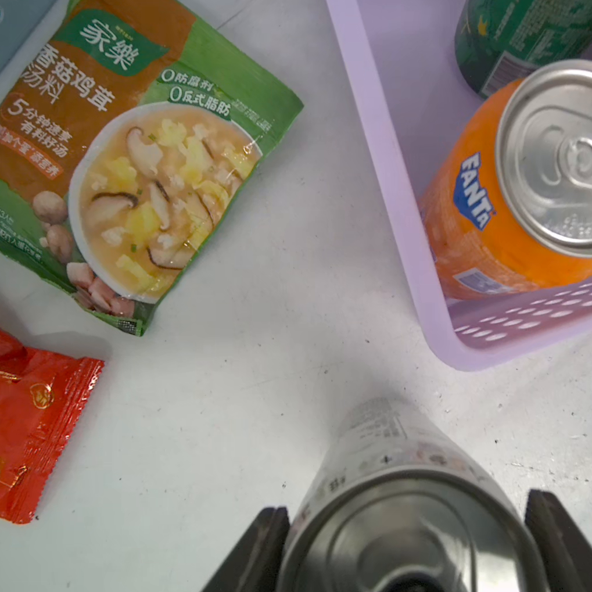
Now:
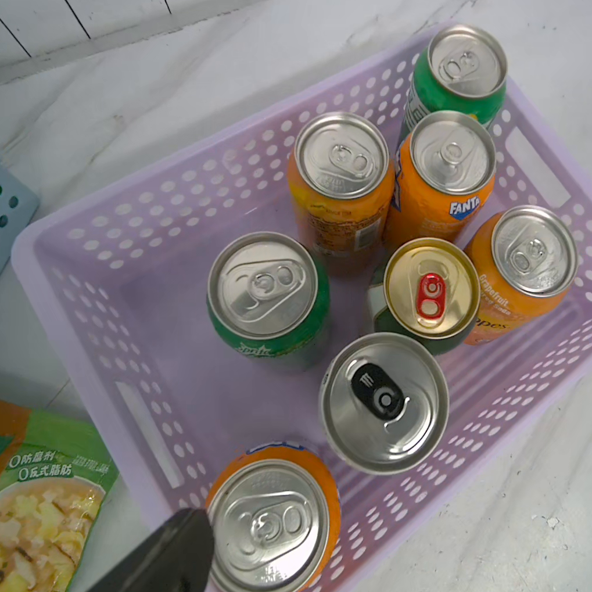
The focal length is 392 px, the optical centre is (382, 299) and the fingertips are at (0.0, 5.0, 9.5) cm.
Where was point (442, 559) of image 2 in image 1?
out of view
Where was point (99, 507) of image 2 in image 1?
[251, 170]
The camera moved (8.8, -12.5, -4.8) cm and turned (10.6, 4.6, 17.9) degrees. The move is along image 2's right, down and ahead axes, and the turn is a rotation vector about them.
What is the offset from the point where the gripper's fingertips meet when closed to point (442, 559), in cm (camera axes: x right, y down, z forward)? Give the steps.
In image 1: out of view, so can't triangulate
Depth by eye ≈ 28.4 cm
Right of the camera ≈ 4.2 cm
Down from the camera ≈ 17.6 cm
From the fingertips = (right, down, depth) - fingertips = (4.2, 17.6, 28.4) - (0.0, 5.0, 9.5) = (4.2, 12.6, 18.9) cm
Would the fingertips close on that exact spot? no
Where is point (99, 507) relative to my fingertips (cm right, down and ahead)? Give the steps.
In image 1: (251, 170)
Lens distortion: small, but non-square pixels can throw off triangulation
Depth by eye ≈ 25.0 cm
Right of the camera ≈ -18.2 cm
Down from the camera ≈ 12.5 cm
From the fingertips = (right, down, depth) - fingertips = (-18.2, 12.5, 25.0) - (0.0, 5.0, 9.5) = (-18.2, 7.5, 15.5) cm
Would the fingertips close on that exact spot? no
